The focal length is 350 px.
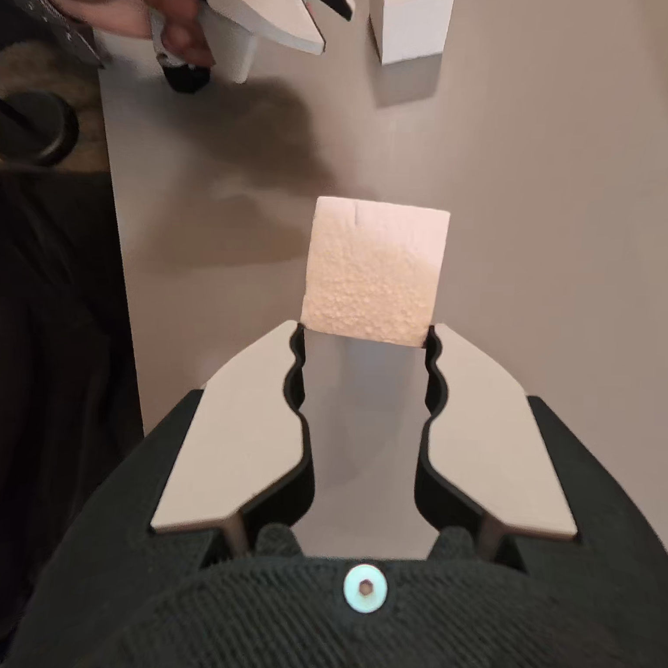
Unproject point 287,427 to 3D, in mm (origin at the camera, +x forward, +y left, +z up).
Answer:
(83, 10, -22)

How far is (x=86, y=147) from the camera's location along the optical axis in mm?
1124

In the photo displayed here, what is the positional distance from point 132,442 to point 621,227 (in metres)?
0.434

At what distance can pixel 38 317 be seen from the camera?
0.328 metres

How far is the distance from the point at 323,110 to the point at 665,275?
28.2 centimetres

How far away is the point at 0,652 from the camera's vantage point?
1.124ft

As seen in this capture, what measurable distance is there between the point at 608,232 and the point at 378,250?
226 mm

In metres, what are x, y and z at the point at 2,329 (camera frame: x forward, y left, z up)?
(0.299, 0.252, 0.002)

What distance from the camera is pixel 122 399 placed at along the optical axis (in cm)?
33.5

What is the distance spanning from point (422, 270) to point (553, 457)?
0.236 feet

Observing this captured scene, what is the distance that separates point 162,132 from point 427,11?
21.0 centimetres

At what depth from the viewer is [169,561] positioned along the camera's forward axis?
5.9cm

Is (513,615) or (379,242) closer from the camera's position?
(513,615)

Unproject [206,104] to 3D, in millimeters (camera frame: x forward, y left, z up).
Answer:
(287, 95, 175)

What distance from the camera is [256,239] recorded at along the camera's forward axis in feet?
0.875

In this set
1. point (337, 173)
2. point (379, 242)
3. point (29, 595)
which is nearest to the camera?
point (379, 242)

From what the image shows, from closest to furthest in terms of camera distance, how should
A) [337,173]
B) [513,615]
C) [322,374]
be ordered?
[513,615], [322,374], [337,173]

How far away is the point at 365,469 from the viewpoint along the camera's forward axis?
0.234 meters

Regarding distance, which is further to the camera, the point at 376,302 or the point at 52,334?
the point at 52,334

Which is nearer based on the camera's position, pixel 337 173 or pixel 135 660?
pixel 135 660

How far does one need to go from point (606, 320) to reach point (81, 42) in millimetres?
407

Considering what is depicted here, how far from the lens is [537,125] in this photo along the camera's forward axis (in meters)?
0.260

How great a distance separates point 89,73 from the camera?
1156 mm
